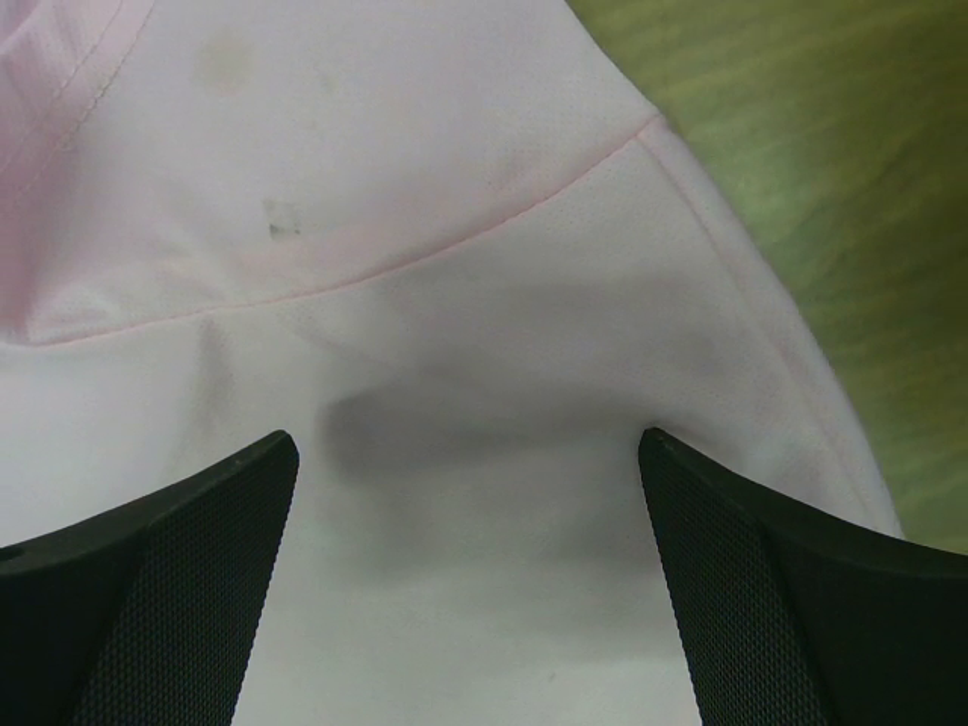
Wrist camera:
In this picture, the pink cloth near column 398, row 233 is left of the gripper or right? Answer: left
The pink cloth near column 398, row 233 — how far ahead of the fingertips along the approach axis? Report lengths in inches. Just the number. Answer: 1.6
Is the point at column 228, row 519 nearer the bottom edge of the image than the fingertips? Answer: yes
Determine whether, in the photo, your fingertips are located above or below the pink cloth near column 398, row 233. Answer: below
